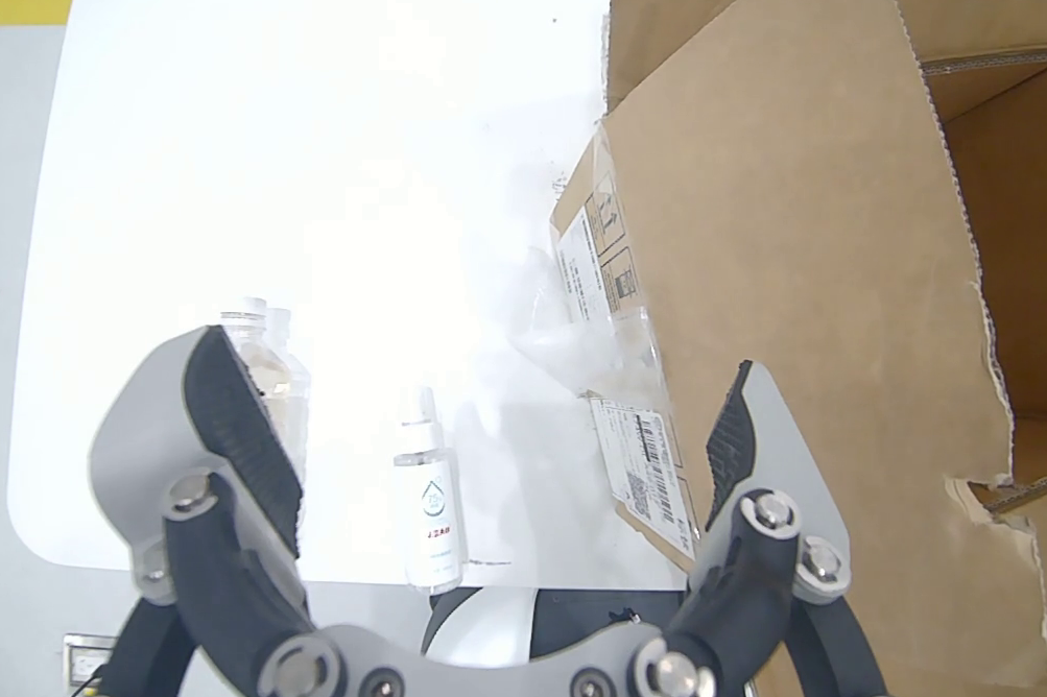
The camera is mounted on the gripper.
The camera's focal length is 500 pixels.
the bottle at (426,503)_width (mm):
44
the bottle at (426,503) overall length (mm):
140
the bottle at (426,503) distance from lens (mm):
336
